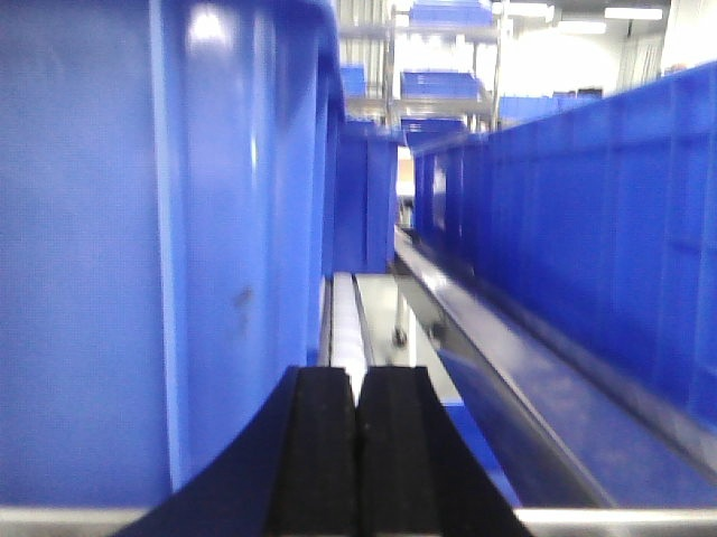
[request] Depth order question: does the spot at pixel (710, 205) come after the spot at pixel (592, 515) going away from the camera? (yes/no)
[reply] Yes.
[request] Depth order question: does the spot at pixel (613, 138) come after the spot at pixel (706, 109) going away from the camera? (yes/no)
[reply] Yes.
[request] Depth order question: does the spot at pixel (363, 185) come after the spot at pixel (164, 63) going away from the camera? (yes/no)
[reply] Yes.
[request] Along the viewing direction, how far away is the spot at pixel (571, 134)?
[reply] Looks like 39.1 centimeters.
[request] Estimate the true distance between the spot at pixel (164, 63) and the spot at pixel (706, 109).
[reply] Straight line: 23.5 centimeters.
